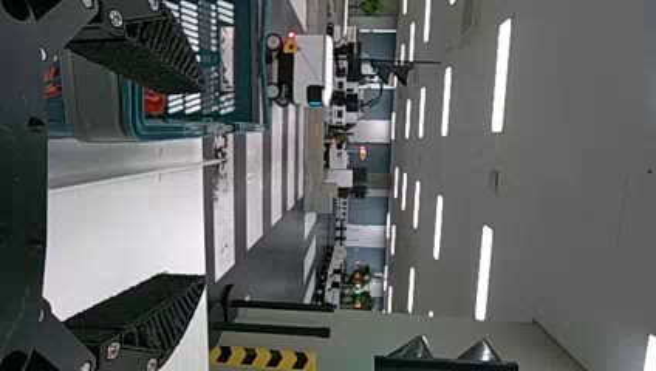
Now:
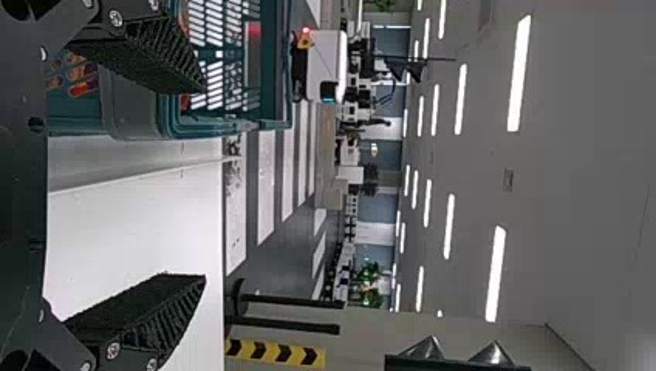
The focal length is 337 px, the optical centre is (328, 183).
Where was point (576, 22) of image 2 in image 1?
[554, 25]
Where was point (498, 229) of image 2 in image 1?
[486, 229]
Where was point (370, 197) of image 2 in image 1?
[360, 199]
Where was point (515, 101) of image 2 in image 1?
[499, 102]
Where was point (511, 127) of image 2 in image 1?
[495, 128]
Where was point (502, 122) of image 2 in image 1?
[486, 124]
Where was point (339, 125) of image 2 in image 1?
[328, 129]
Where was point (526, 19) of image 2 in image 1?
[508, 22]
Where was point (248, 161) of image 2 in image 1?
[235, 166]
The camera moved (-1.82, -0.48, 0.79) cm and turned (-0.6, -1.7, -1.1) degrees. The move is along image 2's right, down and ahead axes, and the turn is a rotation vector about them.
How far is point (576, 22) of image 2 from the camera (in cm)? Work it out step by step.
In image 1: (554, 25)
Lens distortion: small
Corrected for the turn = (554, 25) rotated by (0.6, 1.7, 1.1) degrees = (573, 22)
Disparity in x = 573 - 576 = -3 px, too small to triangulate
Depth ≈ 281.2 cm
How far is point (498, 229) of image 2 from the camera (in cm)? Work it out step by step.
In image 1: (486, 229)
Lens distortion: small
Corrected for the turn = (486, 229) rotated by (0.6, 1.7, 1.1) degrees = (497, 229)
Disparity in x = 497 - 498 = -1 px, too small to triangulate
Depth ≈ 408.2 cm
